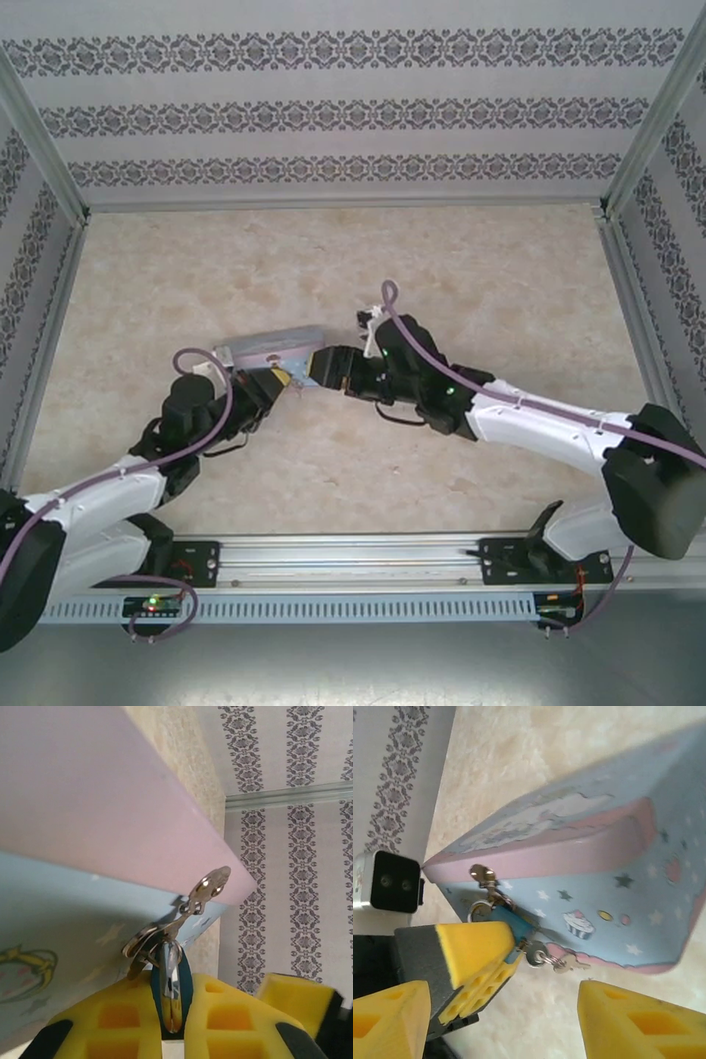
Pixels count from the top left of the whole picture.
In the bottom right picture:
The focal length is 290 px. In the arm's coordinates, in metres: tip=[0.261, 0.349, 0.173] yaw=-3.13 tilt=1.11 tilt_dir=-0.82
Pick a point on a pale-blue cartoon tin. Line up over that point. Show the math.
Pale-blue cartoon tin: at (612, 890)
Spot straight below the gripper: (703, 979)
Offset right in the picture ≈ 0.017 m (measured parallel to the ground, though from here the point appears left of the landing spot)
Offset up in the picture ≈ 0.037 m
Picture right, in the arm's axes = (cos(yaw), sin(yaw)) = (cos(-3.13), sin(-3.13)) = (-1.000, -0.012)
Picture up, in the arm's axes = (-sin(yaw), cos(yaw)) = (0.012, -1.000)
Move = offset right · picture right + offset up · picture up = 0.017 · (-1.000, -0.012) + 0.037 · (0.012, -1.000) = (-0.017, -0.037) m
New position = tip + move = (0.261, 0.349) + (-0.017, -0.037) = (0.244, 0.312) m
Distance to move = √((-0.017)² + (-0.037)²) = 0.041 m
Already lined up (within 0.02 m)? 0.041 ≥ 0.02, so no
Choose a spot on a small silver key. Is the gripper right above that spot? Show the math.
Small silver key: at (533, 952)
Spot straight below the gripper: (703, 979)
Offset right in the picture ≈ -0.035 m
Offset up in the picture ≈ 0.016 m
Picture right, in the arm's axes = (cos(yaw), sin(yaw)) = (cos(-3.13), sin(-3.13)) = (-1.000, -0.012)
Picture up, in the arm's axes = (-sin(yaw), cos(yaw)) = (0.012, -1.000)
Move = offset right · picture right + offset up · picture up = -0.035 · (-1.000, -0.012) + 0.016 · (0.012, -1.000) = (0.035, -0.016) m
New position = tip + move = (0.261, 0.349) + (0.035, -0.016) = (0.296, 0.333) m
Distance to move = √(0.035² + (-0.016)²) = 0.038 m
Lined up (within 0.02 m)? 0.038 ≥ 0.02, so no
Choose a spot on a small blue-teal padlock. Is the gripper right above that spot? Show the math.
Small blue-teal padlock: at (522, 924)
Spot straight below the gripper: (703, 979)
Offset right in the picture ≈ -0.040 m
Offset up in the picture ≈ 0.031 m
Picture right, in the arm's axes = (cos(yaw), sin(yaw)) = (cos(-3.13), sin(-3.13)) = (-1.000, -0.012)
Picture up, in the arm's axes = (-sin(yaw), cos(yaw)) = (0.012, -1.000)
Move = offset right · picture right + offset up · picture up = -0.040 · (-1.000, -0.012) + 0.031 · (0.012, -1.000) = (0.040, -0.031) m
New position = tip + move = (0.261, 0.349) + (0.040, -0.031) = (0.301, 0.318) m
Distance to move = √(0.040² + (-0.031)²) = 0.051 m
Lined up (within 0.02 m)? 0.051 ≥ 0.02, so no
